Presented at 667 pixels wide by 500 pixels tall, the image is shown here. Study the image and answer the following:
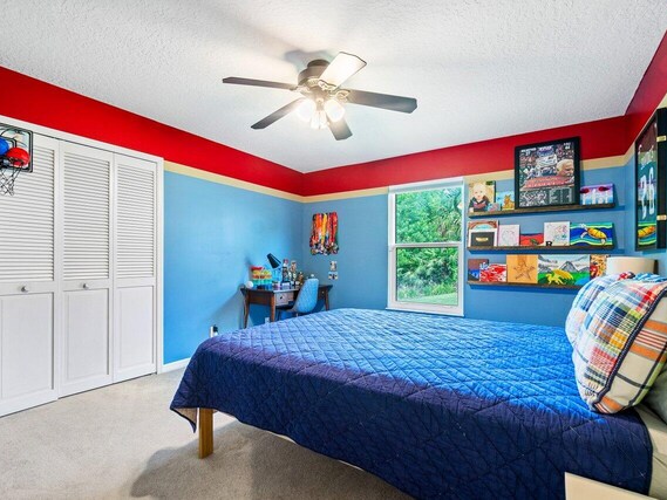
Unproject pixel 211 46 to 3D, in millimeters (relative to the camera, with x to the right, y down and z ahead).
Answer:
(-757, -1266, 2105)

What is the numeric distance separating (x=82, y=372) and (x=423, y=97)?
3552 mm

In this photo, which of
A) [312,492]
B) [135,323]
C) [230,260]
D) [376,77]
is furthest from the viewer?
[230,260]

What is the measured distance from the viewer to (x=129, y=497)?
1.60 meters

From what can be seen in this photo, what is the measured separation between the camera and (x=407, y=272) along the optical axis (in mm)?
4277

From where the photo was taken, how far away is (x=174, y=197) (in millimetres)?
3416

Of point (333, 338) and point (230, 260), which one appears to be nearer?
point (333, 338)

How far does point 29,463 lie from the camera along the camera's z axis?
184cm

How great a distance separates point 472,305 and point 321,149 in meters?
2.46

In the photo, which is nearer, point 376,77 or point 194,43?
point 194,43

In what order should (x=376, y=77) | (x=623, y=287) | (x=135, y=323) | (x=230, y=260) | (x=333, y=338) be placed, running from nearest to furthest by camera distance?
(x=623, y=287) < (x=333, y=338) < (x=376, y=77) < (x=135, y=323) < (x=230, y=260)

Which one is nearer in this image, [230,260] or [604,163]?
[604,163]

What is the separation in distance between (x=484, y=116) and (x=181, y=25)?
2535 mm

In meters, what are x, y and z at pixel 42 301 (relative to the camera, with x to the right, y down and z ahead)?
(-2.18, 0.39, 2.53)

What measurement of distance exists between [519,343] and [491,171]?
7.58 ft

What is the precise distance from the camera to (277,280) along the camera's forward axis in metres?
4.47

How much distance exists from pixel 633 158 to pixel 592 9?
1438mm

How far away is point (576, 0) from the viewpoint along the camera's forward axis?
174 cm

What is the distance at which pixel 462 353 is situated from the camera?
67.1 inches

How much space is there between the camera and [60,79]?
2.49 meters

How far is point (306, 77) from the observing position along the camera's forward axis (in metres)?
2.14

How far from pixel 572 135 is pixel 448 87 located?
1575 millimetres

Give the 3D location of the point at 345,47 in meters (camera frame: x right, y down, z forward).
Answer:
(0.07, -1.25, 2.10)
